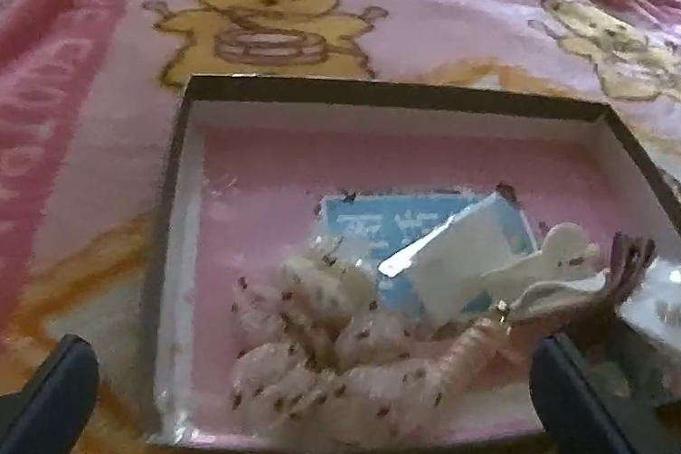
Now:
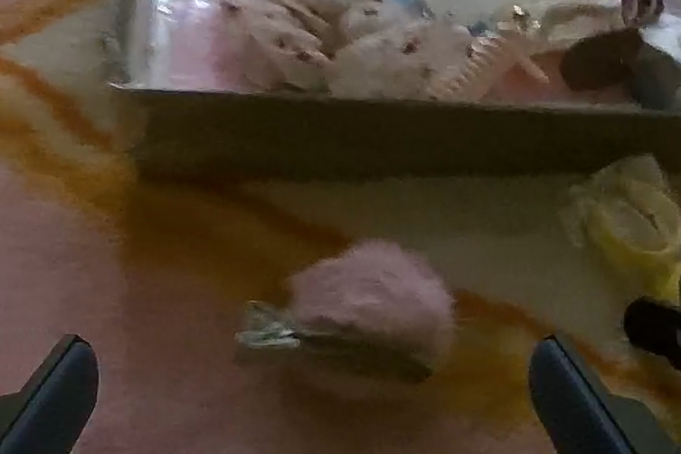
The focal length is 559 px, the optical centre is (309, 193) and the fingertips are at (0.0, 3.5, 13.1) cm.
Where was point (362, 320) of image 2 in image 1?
out of view
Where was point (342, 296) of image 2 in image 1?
out of view
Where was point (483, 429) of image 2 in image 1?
out of view
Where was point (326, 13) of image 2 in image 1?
[327, 327]
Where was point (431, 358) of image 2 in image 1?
out of view
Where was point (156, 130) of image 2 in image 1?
[180, 451]
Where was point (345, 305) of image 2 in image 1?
out of view
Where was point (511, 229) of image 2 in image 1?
out of view
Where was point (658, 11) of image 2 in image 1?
[647, 259]
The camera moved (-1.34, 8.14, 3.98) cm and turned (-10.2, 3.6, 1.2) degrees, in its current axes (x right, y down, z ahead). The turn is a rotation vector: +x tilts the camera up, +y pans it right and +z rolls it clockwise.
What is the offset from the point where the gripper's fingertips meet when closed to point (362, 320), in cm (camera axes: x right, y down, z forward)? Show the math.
Same point in image 1: out of view, so can't triangulate
Depth ≈ 12.0 cm
Right of the camera = (x - centre x) × depth / focal length = (362 - 309) × 12.0 / 559 = 1.1 cm
Down from the camera = (y - centre y) × depth / focal length = (320 - 193) × 12.0 / 559 = 2.7 cm
Offset = (right, down, depth) - fingertips = (1.1, 2.7, 12.0) - (0.0, 3.5, 13.1) = (1.1, -0.8, -1.1) cm
Would the fingertips close on that exact spot? yes
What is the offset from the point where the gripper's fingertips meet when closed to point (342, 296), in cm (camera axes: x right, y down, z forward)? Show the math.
Same point in image 1: out of view, so can't triangulate
Depth ≈ 12.3 cm
Right of the camera = (x - centre x) × depth / focal length = (342 - 309) × 12.3 / 559 = 0.7 cm
Down from the camera = (y - centre y) × depth / focal length = (296 - 193) × 12.3 / 559 = 2.3 cm
Offset = (right, down, depth) - fingertips = (0.7, 2.3, 12.3) - (0.0, 3.5, 13.1) = (0.7, -1.2, -0.8) cm
Would the fingertips close on that exact spot? maybe
